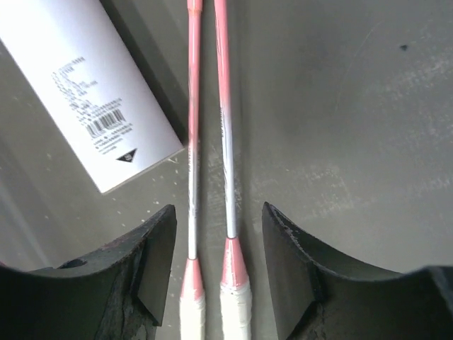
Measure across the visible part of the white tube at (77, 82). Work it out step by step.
Physical size ~ 6.2 cm
Opposite edges: (42, 103), (129, 53)
Apparent size = sqrt((129 - 42)**2 + (103 - 53)**2) = 100 px
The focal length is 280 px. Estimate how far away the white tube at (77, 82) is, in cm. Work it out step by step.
Depth = focal length * physical size / apparent size = 280 * 6.2 / 100 = 17.4 cm
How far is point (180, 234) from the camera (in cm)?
26.0
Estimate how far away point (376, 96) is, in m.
0.152
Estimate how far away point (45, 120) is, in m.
0.277
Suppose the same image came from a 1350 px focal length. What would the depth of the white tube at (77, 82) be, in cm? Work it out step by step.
Depth = focal length * physical size / apparent size = 1350 * 6.2 / 100 = 83.7 cm
